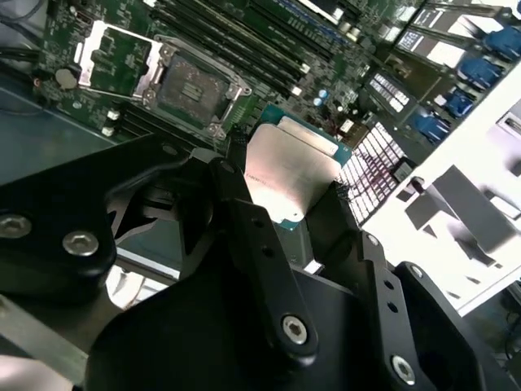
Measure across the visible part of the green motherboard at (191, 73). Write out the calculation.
Physical span ≈ 32.6 cm
Edges: (35, 73), (365, 73)
Apparent span = 365 − 35 = 330 px
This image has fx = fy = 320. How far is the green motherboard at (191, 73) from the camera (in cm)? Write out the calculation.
Distance from the camera = focal length × physical span / apparent span = 320 × 32.6 / 330 = 31.6 cm
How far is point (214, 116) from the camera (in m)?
0.337
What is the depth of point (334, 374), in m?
0.064
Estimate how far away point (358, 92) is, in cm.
32.3
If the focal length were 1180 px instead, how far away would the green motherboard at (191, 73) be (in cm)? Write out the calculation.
Distance from the camera = focal length × physical span / apparent span = 1180 × 32.6 / 330 = 116.6 cm
